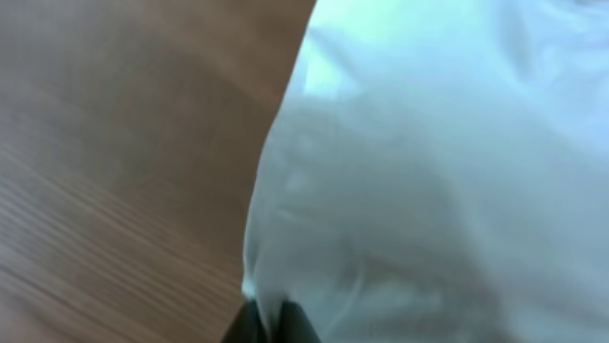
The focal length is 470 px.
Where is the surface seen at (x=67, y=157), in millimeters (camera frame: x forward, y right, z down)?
(332, -174, -11)

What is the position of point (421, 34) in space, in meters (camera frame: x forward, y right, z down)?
(0.357, 0.088, -0.104)

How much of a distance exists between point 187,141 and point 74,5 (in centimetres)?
12.1

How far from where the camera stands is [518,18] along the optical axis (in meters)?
0.361

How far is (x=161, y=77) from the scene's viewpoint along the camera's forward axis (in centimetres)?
33.2

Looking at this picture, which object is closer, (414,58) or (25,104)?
(25,104)

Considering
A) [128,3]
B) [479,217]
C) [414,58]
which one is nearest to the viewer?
[128,3]

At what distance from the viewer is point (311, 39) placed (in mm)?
348

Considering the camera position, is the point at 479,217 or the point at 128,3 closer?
the point at 128,3

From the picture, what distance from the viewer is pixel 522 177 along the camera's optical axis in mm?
395

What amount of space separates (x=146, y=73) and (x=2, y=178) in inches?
5.15

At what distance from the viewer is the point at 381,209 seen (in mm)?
373

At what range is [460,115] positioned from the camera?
1.244 ft

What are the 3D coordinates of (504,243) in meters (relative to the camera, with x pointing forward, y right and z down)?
(0.393, 0.162, 0.059)

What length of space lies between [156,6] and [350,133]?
0.171 meters

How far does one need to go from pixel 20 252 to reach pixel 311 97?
25.0 centimetres

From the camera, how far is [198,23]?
0.329 m

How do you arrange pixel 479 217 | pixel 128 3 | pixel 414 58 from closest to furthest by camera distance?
pixel 128 3, pixel 414 58, pixel 479 217

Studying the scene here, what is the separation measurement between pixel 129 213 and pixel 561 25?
36.3 cm

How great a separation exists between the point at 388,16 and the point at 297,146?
0.390 ft

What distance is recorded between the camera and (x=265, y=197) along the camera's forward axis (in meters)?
0.366

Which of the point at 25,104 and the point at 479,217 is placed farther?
the point at 479,217

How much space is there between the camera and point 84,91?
32.4cm
